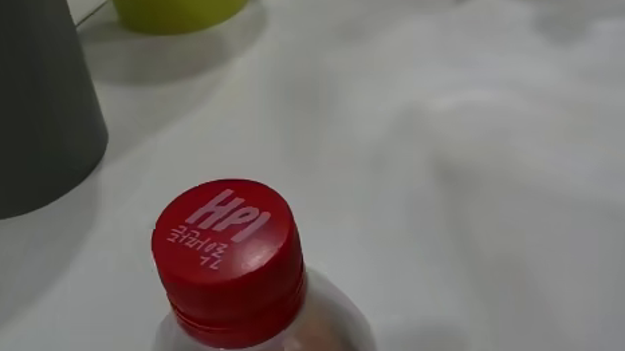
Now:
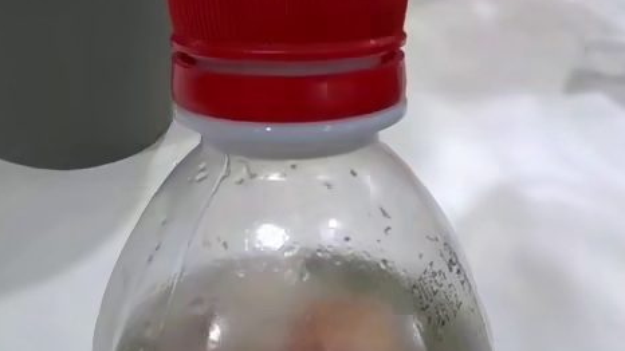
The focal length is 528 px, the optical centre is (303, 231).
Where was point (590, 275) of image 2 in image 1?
[495, 159]
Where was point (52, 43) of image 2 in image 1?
out of view
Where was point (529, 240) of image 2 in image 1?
[436, 145]
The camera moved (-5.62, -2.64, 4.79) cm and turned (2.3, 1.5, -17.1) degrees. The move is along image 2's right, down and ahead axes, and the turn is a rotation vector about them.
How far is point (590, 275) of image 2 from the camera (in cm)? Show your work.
Same point in image 1: (495, 159)
Lens distortion: small
Without the rotation = (495, 159) rotated by (-2.3, -1.5, 17.1) degrees = (489, 238)
Parallax in x = 489 - 590 = -101 px
Pixels from centre = 489 - 303 = 186 px
Depth = (focal length * move right - pixels from centre * move ahead) / parallax = (528 * (-5.62) - 186 * 4.79) / (-101) = (-2967.36 - 890.94) / (-101) = -3858.3 / (-101) = 38.2 cm
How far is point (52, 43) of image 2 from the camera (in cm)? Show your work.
Same point in image 1: out of view, so can't triangulate
Depth by eye ≈ 28.3 cm
